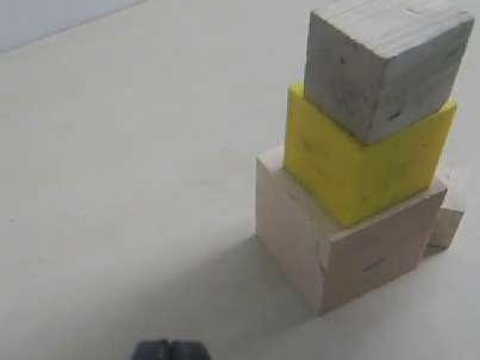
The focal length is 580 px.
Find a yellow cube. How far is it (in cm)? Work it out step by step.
Location: (357, 180)
Edge pixels: (285, 150), (436, 167)
Size in the image = √((436 − 285)² + (167 − 150)²) = 152 px
Actual size ≈ 8.2 cm
Depth = focal length × actual size / size in the image = 580 × 8.2 / 152 = 31.3 cm
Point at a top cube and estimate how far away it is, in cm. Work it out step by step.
Location: (387, 45)
Edge pixels: (308, 37), (453, 85)
Size in the image = √((453 − 308)² + (85 − 37)²) = 153 px
Actual size ≈ 6.9 cm
Depth = focal length × actual size / size in the image = 580 × 6.9 / 153 = 26.2 cm
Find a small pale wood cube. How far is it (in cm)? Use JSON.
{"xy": [334, 264], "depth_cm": 33.9}
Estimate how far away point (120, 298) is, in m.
0.407
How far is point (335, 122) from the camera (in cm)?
29.3
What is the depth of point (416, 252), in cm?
38.0
